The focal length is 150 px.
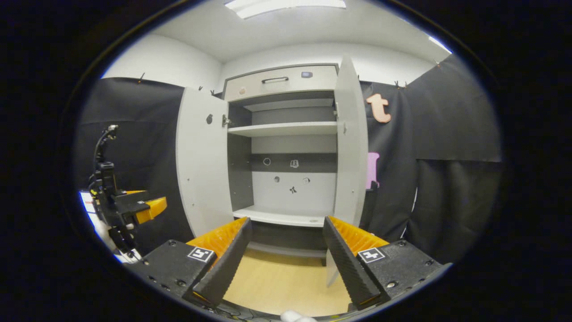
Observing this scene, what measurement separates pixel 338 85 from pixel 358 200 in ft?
1.22

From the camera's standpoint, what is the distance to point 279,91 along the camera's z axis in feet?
1.70

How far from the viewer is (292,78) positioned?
19.71 inches

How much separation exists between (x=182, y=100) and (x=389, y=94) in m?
1.44

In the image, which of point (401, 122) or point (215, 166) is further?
point (401, 122)

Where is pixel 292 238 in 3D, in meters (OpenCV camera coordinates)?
(0.031, 0.483, 0.721)

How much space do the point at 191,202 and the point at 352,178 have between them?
501 mm

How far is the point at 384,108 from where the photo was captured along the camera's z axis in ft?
2.94

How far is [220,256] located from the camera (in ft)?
0.24

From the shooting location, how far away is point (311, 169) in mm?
840

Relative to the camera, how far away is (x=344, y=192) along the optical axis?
373 mm

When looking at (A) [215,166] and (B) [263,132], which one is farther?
(B) [263,132]

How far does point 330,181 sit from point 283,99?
1.890ft

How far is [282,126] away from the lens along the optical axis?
1.751ft

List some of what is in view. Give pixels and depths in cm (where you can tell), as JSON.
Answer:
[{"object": "shut drawer", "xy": [279, 83], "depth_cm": 51.5}, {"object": "cabinet", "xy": [286, 129]}]

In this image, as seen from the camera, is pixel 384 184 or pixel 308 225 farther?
pixel 384 184

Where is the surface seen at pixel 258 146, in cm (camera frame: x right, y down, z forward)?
(-18.2, -13.4, 89.5)

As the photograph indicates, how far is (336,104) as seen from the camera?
0.45m
